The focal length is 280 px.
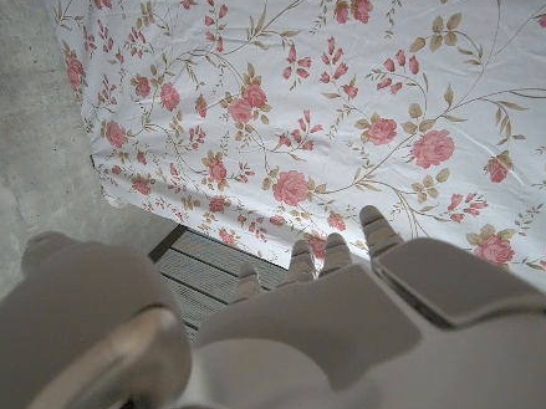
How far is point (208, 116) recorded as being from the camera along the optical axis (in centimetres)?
68.0

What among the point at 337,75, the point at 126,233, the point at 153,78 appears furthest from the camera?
the point at 126,233

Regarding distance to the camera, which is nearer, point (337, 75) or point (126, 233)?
point (337, 75)

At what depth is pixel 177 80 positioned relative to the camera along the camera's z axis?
26.54 inches

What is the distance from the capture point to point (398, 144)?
553mm

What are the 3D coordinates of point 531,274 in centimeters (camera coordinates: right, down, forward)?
(46.9, 11.9, 56.1)

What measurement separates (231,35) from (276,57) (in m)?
0.108

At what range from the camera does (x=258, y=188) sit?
0.696m

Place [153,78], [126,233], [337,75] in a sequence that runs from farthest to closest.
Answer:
[126,233], [153,78], [337,75]

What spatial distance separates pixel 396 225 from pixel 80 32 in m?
0.925

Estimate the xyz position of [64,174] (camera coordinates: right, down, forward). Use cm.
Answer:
(-81.0, -10.7, 99.1)

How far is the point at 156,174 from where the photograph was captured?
83.0 centimetres

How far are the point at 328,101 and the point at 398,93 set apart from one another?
11.9cm

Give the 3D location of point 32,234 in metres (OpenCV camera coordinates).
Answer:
(-0.889, 0.101, 0.927)

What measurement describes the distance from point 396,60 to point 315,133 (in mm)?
176

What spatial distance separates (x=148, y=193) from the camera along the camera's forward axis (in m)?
0.885

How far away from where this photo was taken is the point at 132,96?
2.456ft

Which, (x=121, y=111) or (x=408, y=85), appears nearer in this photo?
(x=408, y=85)

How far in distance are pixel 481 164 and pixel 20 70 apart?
119.1 centimetres

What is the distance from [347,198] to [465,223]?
8.40 inches

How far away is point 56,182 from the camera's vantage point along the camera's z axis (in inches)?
38.18

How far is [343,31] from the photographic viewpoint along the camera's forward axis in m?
0.511

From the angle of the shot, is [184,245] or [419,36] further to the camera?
[184,245]
